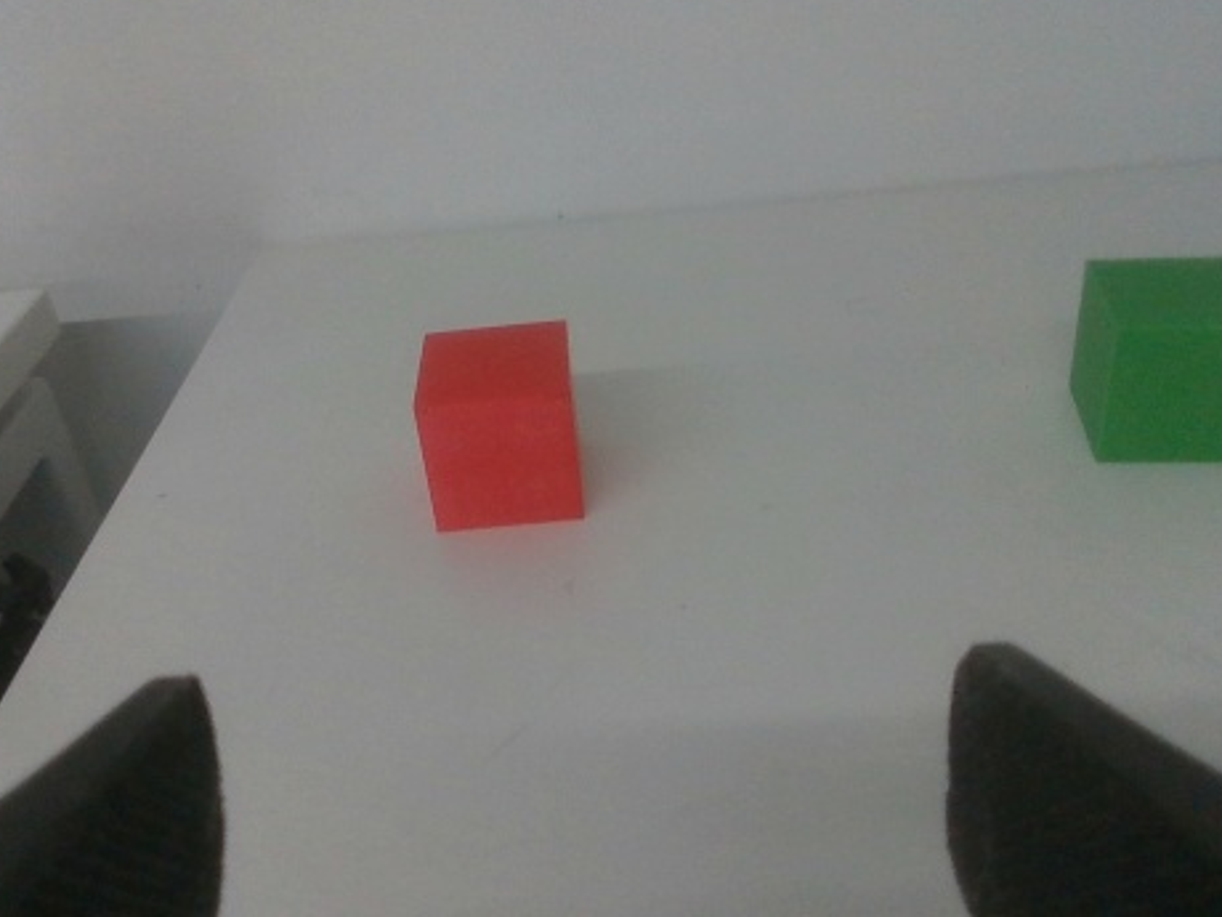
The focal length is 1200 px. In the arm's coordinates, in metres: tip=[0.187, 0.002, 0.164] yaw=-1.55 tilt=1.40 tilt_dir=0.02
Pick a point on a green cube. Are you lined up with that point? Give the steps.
Green cube: at (1180, 357)
Where the gripper would land if lowered vertically: below the picture
Offset right in the picture ≈ 0.191 m
Offset up in the picture ≈ 0.255 m
Picture right, in the arm's axes = (cos(yaw), sin(yaw)) = (cos(-1.55), sin(-1.55)) = (0.021, -1.000)
Picture up, in the arm's axes = (-sin(yaw), cos(yaw)) = (1.000, 0.021)
Move = offset right × picture right + offset up × picture up = 0.191 × (0.021, -1.000) + 0.255 × (1.000, 0.021) = (0.259, -0.186) m
Target = tip + move = (0.187, 0.002) + (0.259, -0.186) = (0.446, -0.184) m
Distance to move = √(0.259² + (-0.186)²) = 0.319 m
Lined up (within 0.02 m)? 0.319 ≥ 0.02, so no
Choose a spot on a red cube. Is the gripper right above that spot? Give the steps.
Red cube: at (506, 423)
Where the gripper would land if lowered vertically: below the picture
Offset right in the picture ≈ -0.026 m
Offset up in the picture ≈ 0.257 m
Picture right, in the arm's axes = (cos(yaw), sin(yaw)) = (cos(-1.55), sin(-1.55)) = (0.021, -1.000)
Picture up, in the arm's axes = (-sin(yaw), cos(yaw)) = (1.000, 0.021)
Move = offset right × picture right + offset up × picture up = -0.026 × (0.021, -1.000) + 0.257 × (1.000, 0.021) = (0.256, 0.031) m
Target = tip + move = (0.187, 0.002) + (0.256, 0.031) = (0.443, 0.033) m
Distance to move = √(0.256² + 0.031²) = 0.258 m
Lined up (within 0.02 m)? 0.258 ≥ 0.02, so no
